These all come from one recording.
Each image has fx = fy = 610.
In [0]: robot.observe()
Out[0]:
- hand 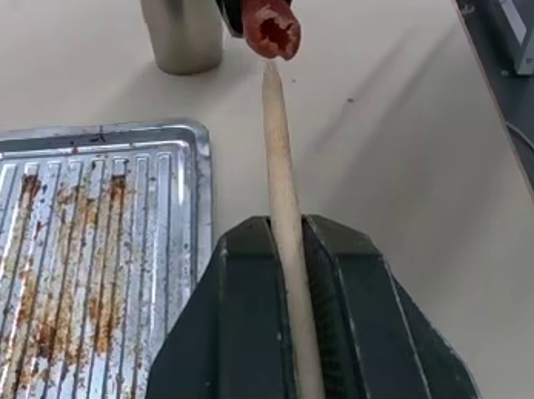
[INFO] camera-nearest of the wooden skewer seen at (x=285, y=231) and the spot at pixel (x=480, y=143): the wooden skewer seen at (x=285, y=231)
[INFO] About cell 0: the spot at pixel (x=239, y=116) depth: 369 mm
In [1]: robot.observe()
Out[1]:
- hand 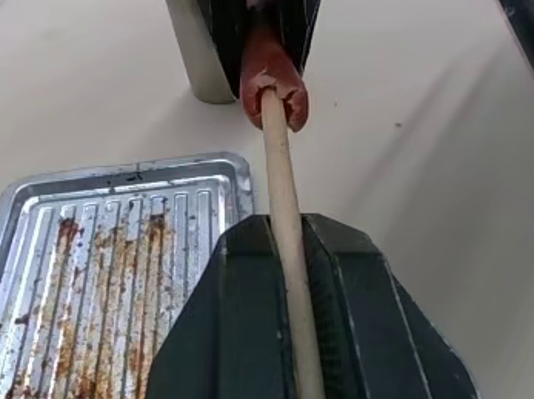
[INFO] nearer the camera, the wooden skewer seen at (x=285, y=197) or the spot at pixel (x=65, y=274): the wooden skewer seen at (x=285, y=197)
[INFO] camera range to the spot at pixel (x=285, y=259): 86 mm
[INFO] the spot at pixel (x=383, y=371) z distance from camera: 62 mm
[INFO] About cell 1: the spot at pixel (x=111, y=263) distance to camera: 294 mm
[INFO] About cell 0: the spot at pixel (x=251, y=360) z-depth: 62 mm
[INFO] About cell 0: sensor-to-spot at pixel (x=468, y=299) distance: 276 mm
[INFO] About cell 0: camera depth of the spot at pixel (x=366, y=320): 68 mm
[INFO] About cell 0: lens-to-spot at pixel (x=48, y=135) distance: 344 mm
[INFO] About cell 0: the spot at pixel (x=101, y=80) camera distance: 401 mm
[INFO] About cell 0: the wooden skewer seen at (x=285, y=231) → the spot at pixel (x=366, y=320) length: 26 mm
